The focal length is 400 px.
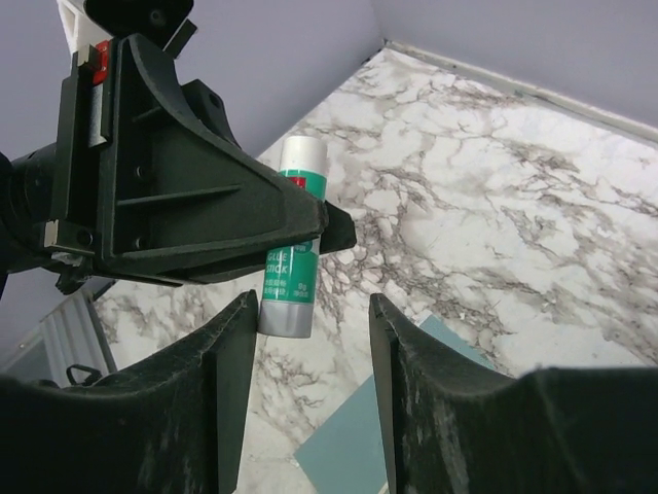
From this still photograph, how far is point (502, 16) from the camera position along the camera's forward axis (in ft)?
1.799

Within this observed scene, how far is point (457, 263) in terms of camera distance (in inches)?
19.22

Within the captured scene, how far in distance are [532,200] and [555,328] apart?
165 mm

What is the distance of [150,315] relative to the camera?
0.630 metres

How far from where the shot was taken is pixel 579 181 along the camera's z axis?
0.485m

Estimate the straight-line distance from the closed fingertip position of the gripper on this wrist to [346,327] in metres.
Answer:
0.358

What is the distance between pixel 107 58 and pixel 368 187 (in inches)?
18.01

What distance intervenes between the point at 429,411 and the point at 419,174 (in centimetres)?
54.0

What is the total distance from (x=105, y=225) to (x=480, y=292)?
40.6 centimetres

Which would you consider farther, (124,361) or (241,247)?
(124,361)

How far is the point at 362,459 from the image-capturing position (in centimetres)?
41.4

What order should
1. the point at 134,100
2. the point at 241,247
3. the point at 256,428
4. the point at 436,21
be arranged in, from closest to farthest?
the point at 241,247, the point at 134,100, the point at 256,428, the point at 436,21

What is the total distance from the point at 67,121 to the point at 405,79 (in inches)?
24.85

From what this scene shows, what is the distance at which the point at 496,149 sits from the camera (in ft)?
1.809

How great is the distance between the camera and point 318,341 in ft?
1.650

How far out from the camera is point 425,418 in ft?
0.226

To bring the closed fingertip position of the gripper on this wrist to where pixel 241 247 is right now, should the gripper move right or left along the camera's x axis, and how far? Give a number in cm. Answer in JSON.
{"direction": "left", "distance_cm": 2.6}

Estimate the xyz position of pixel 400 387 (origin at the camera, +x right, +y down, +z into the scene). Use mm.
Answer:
(16, 32, 94)

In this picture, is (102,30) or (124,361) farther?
(124,361)

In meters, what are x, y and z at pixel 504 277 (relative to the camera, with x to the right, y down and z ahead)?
(0.197, 0.031, 0.459)

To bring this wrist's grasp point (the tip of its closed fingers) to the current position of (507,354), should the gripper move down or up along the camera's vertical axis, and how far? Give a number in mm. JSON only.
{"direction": "down", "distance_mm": 89}

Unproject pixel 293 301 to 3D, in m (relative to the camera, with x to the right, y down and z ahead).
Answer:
(-0.013, 0.018, 0.139)

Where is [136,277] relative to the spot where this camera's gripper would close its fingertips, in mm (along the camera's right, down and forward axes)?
(-80, -7, 27)

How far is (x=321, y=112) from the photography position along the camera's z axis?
2.400 ft

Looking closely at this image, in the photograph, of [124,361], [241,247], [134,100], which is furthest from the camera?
[124,361]

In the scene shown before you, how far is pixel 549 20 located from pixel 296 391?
0.553 meters

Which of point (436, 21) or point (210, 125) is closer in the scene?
point (210, 125)
